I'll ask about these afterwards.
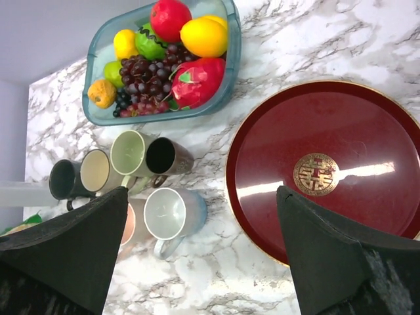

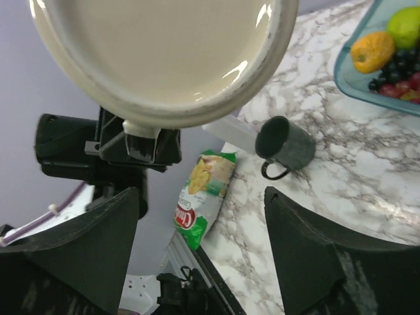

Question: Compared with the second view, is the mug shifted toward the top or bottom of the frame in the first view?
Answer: bottom

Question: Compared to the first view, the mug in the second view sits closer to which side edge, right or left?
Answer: right

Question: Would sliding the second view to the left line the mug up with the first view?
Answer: yes

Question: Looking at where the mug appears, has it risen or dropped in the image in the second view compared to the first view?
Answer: risen

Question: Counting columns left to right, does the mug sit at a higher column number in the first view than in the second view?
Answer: no

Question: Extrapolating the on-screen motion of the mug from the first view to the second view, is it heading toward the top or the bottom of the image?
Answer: the top

